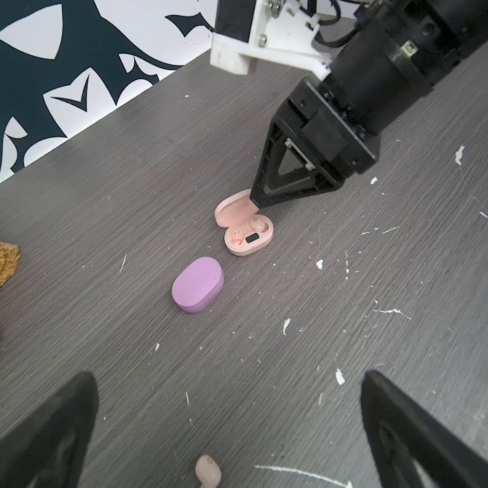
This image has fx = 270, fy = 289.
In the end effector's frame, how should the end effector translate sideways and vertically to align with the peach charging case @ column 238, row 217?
To center the peach charging case @ column 238, row 217 on the tool axis, the gripper moves 1.9 cm right and 4.1 cm down.
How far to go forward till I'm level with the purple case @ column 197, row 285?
17.2 cm from the fingertips.
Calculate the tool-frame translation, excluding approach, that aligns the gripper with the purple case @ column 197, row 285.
The sideways and vertical offset from the gripper's axis to the purple case @ column 197, row 285 is 2.6 cm left and 8.7 cm down.
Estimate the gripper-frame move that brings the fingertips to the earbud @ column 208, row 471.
Go 1.2 cm left, 16.4 cm down and 5.1 cm forward.
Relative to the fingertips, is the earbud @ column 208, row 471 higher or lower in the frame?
The earbud @ column 208, row 471 is lower in the frame.
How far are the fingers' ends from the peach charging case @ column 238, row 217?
23.7 cm away.
